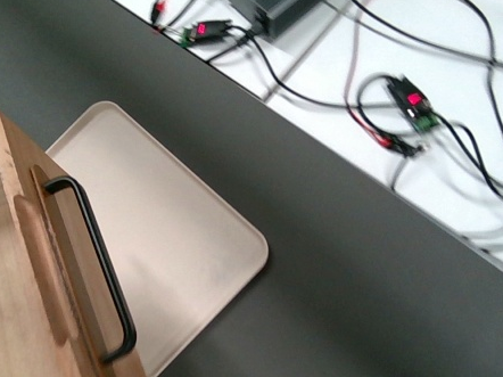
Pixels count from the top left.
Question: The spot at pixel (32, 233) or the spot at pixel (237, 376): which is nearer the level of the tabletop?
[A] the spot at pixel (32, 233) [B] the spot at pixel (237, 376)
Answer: B

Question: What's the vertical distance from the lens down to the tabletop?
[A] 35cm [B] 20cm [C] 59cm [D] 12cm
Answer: C

